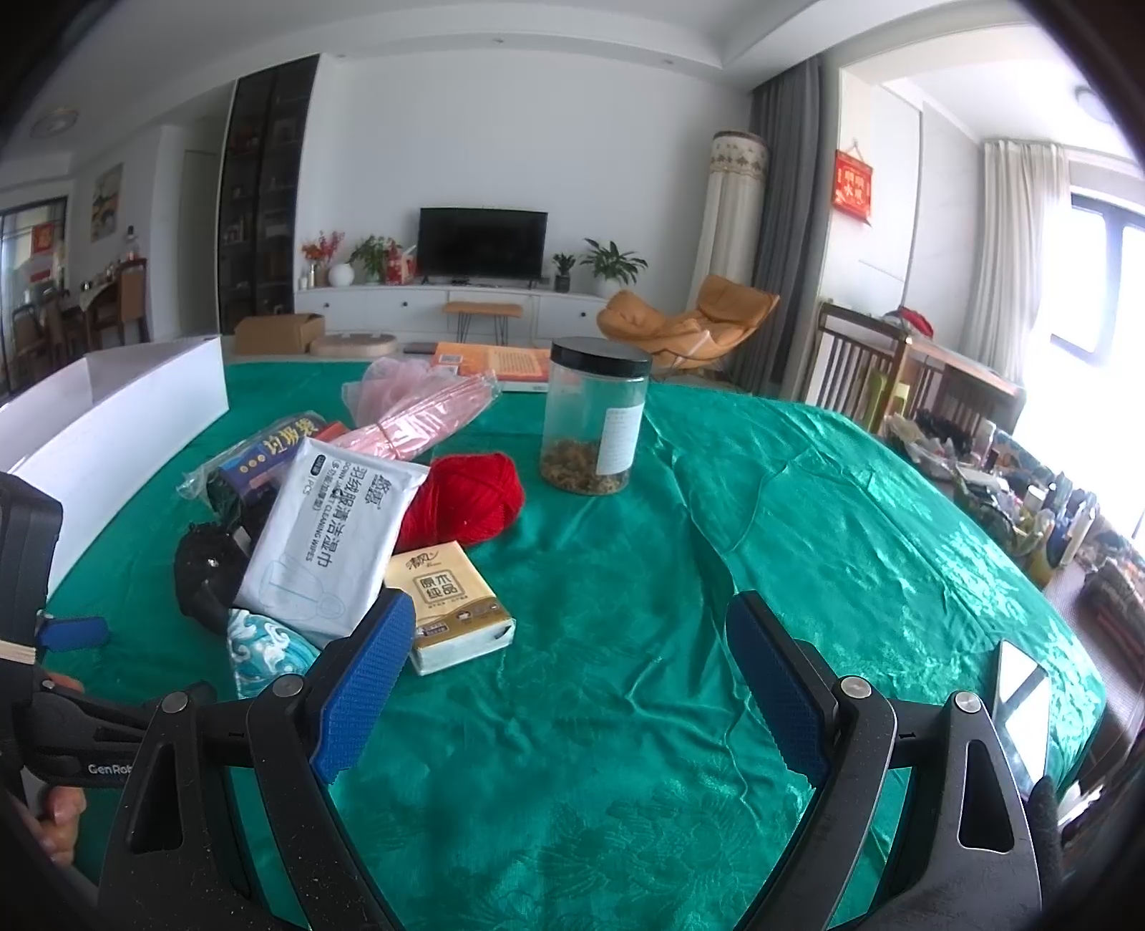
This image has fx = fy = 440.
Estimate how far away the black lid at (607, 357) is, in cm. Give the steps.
Actual size ≈ 8.0 cm
Endpoints: (551, 349), (652, 364)
Size in the image = √((652 − 551)² + (364 − 349)²) = 102 px
Depth = focal length × actual size / size in the image = 440 × 8.0 / 102 = 34.5 cm
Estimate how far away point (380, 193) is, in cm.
240.2
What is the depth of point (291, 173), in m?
2.127
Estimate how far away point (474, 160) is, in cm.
236.8
